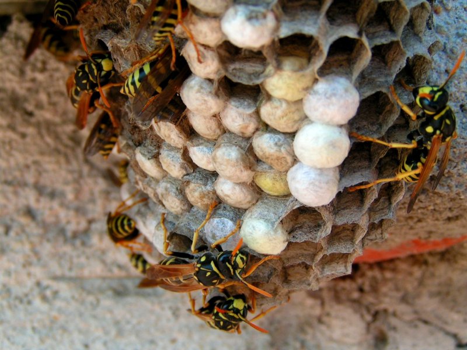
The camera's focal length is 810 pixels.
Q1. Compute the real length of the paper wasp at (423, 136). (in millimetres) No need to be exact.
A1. Looks like 16 millimeters.

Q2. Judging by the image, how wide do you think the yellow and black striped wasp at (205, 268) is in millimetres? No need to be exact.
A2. 8 millimeters

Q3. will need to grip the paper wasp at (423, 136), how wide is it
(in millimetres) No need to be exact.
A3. Close to 9 millimeters.

